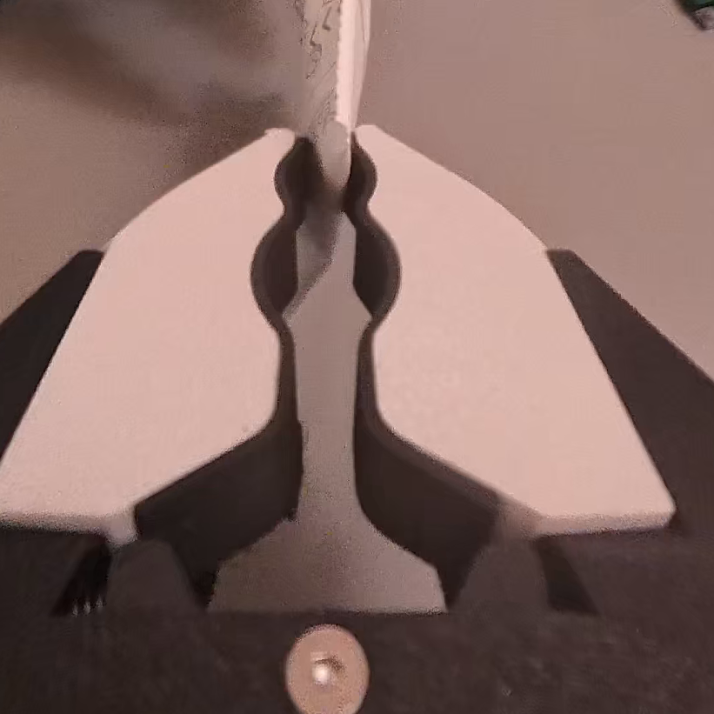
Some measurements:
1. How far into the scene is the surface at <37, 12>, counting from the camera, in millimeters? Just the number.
258
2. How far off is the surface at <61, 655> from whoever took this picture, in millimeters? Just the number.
57
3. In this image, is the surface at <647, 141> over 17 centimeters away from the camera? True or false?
true
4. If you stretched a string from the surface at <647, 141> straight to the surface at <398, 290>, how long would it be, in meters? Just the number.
0.19
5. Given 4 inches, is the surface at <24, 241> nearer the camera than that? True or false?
false
